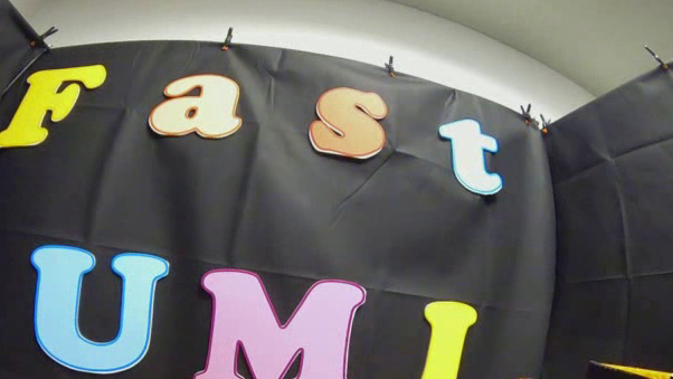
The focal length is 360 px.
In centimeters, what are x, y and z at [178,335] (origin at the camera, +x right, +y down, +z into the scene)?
(-32.9, 33.3, 62.7)

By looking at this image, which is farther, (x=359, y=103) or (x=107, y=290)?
(x=359, y=103)

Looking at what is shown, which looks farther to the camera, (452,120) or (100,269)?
(452,120)

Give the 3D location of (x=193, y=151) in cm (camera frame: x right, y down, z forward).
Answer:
(-32.3, -11.3, 78.6)

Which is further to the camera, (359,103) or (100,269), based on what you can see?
(359,103)

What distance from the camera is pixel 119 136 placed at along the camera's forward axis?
2.477ft

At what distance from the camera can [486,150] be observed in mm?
1019

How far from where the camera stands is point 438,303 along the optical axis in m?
0.801

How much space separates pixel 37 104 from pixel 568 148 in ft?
5.362

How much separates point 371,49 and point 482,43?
0.810 metres

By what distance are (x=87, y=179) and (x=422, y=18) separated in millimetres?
1871

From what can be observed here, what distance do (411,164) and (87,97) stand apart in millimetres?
887

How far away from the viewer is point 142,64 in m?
0.856

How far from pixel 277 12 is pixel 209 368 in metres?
1.625

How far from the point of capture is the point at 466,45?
179.3cm

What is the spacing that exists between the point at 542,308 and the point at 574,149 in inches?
23.69

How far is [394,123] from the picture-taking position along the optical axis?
37.80 inches

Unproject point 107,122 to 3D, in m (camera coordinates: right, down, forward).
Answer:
(-0.555, -0.231, 0.765)

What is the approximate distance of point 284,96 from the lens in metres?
0.907

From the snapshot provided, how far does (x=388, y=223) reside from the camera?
0.844 metres

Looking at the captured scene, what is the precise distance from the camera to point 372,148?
906 millimetres
